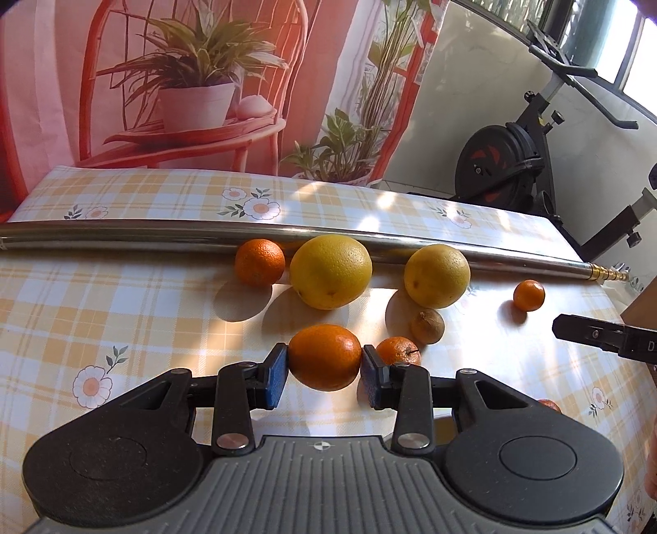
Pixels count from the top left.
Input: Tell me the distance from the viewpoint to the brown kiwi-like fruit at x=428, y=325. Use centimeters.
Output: 22.3 centimeters
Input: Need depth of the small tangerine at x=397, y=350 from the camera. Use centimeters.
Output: 19.2 centimeters
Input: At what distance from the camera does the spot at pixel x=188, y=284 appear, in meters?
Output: 0.223 meters
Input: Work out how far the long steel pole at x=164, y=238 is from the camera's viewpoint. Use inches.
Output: 8.7 inches
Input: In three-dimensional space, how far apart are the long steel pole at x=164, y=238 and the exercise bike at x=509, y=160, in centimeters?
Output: 123.5 centimeters
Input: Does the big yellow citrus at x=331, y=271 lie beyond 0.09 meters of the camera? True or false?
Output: True
